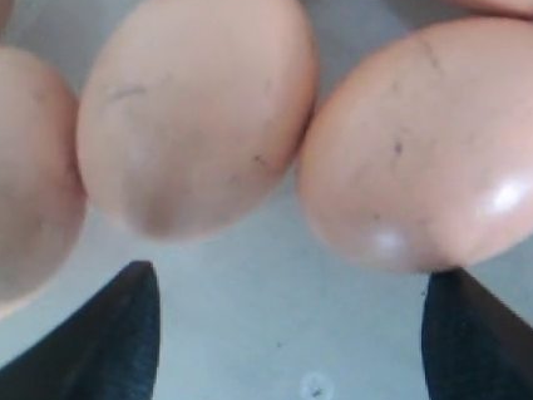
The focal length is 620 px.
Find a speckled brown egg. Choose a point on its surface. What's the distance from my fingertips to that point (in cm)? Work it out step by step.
Where the fingertips would meet: at (294, 303), depth ≈ 12.0 cm
Speckled brown egg: at (454, 142), depth ≈ 9.8 cm
Forward = object depth - fingertip depth = 9.8 - 12.0 = -2.2 cm
Right of the fingertips ≈ 2.5 cm
Down from the fingertips ≈ -3.1 cm
Straight-line distance = sqrt(forward^2 + right^2 + down^2) = sqrt((-2.2)^2 + 2.5^2 + (-3.1)^2) = 4.5 cm
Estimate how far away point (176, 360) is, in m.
0.153
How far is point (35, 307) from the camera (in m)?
0.161
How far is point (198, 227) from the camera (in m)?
0.110
